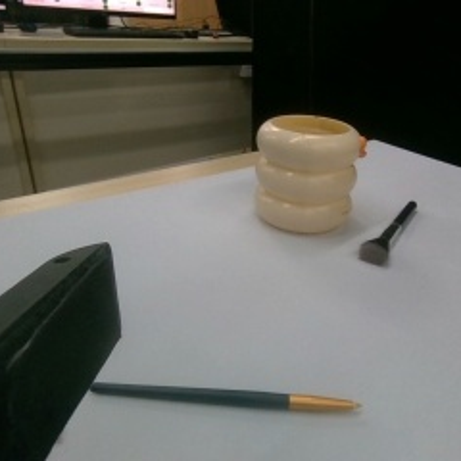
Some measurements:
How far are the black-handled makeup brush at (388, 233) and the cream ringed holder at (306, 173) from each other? 10.0 cm
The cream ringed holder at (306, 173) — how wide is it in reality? 9.7 cm
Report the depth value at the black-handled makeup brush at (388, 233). 40.3 cm
